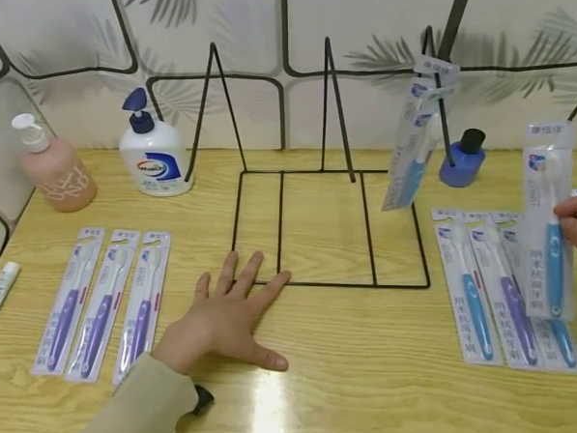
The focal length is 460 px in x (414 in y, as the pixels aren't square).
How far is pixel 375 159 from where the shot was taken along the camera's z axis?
0.736 meters

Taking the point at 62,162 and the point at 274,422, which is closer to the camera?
the point at 274,422

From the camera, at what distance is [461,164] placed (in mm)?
674

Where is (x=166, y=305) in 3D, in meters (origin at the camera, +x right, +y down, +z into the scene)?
(-0.159, 0.128, 0.607)

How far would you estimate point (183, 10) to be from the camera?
49.8 centimetres

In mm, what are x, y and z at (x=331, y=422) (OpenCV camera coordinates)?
(43, 240, 535)

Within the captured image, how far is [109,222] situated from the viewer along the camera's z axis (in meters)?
0.676

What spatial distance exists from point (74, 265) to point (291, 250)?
11.88 inches

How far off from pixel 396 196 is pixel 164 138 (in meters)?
0.319

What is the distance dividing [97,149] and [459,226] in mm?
574

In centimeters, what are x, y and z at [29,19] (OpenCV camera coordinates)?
(-31.8, -26.7, 51.2)

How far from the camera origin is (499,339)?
1.913 feet

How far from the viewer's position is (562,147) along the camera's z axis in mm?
483

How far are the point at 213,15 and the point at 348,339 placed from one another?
45.0cm

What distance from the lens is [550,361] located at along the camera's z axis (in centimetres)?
56.9

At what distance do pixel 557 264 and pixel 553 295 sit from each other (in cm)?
3.7

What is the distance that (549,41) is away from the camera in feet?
1.816

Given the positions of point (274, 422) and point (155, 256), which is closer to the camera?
point (274, 422)

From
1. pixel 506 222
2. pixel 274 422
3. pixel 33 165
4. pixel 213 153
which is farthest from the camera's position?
pixel 213 153

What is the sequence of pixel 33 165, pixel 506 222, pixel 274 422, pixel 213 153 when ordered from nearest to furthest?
1. pixel 274 422
2. pixel 33 165
3. pixel 506 222
4. pixel 213 153

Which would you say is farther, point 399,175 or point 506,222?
point 506,222

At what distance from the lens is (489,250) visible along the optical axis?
2.118 feet

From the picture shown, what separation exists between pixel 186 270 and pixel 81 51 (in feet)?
1.166
